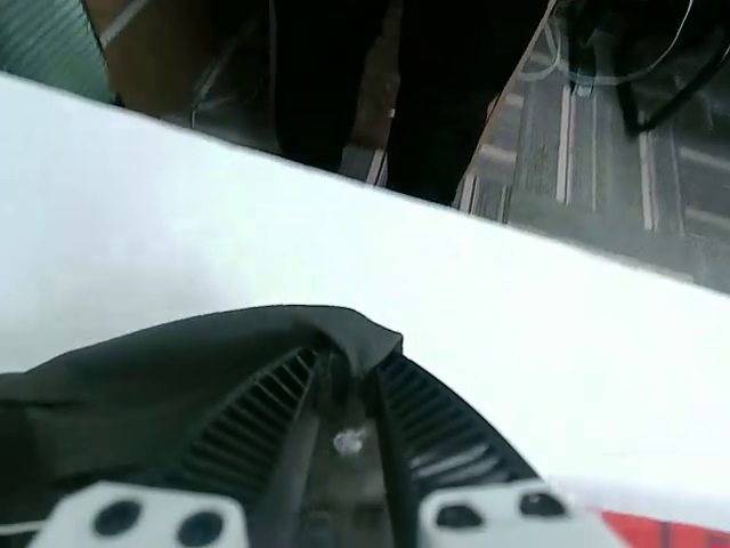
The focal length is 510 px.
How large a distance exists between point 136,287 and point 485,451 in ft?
0.741

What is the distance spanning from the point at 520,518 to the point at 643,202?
1.453 m

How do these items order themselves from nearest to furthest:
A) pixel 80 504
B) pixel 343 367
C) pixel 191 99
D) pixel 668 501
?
1. pixel 80 504
2. pixel 343 367
3. pixel 668 501
4. pixel 191 99

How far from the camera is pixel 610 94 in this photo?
1521mm

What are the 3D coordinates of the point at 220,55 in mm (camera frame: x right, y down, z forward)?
(-409, -570, 1346)

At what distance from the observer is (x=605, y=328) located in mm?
293

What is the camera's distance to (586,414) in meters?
0.267

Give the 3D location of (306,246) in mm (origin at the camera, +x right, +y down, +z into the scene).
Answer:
(-40, -16, 289)

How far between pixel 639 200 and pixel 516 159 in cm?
33.6

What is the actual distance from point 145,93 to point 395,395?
1201mm

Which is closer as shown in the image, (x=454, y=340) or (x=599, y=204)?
(x=454, y=340)

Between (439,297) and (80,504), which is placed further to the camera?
(439,297)

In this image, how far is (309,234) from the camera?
0.962 ft

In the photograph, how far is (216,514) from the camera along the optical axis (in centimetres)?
7.2

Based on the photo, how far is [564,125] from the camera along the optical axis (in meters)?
1.436

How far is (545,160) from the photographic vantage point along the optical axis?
1363 mm

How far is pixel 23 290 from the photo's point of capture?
25.5 cm

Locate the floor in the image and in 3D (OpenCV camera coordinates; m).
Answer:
(593, 150), at (0.589, -0.338, 1.407)
